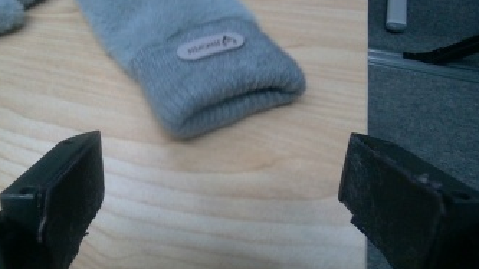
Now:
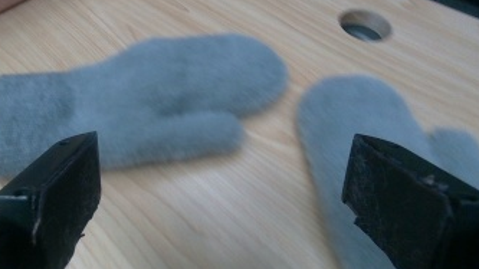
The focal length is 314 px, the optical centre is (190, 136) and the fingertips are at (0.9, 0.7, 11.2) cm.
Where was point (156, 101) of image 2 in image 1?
out of view
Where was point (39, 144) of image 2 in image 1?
out of view
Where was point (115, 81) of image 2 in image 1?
out of view
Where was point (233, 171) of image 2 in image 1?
[23, 40]
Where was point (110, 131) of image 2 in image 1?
out of view
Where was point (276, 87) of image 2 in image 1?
out of view
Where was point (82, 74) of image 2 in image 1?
out of view
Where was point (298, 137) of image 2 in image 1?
[77, 5]
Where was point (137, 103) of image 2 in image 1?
out of view
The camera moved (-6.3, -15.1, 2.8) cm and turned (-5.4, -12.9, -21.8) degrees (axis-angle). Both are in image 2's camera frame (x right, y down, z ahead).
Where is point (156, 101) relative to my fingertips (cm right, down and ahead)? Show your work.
Match in image 1: out of view, so can't triangulate
Estimated depth ~ 21.4 cm
Right of the camera = (x - centre x) * depth / focal length = (156 - 190) * 21.4 / 314 = -2.3 cm
Down from the camera = (y - centre y) * depth / focal length = (101 - 136) * 21.4 / 314 = -2.4 cm
From the fingertips = (right, down, depth) - fingertips = (-2.3, -2.4, 21.4) - (0.9, 0.7, 11.2) = (-3.2, -3.1, 10.2) cm
Is that point where the fingertips would close? no
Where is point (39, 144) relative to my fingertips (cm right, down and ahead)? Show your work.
Match in image 1: out of view, so can't triangulate
Estimated depth ~ 19.7 cm
Right of the camera = (x - centre x) * depth / focal length = (39 - 190) * 19.7 / 314 = -9.5 cm
Down from the camera = (y - centre y) * depth / focal length = (144 - 136) * 19.7 / 314 = 0.5 cm
From the fingertips = (right, down, depth) - fingertips = (-9.5, 0.5, 19.7) - (0.9, 0.7, 11.2) = (-10.4, -0.2, 8.5) cm
Is that point where the fingertips would close? no
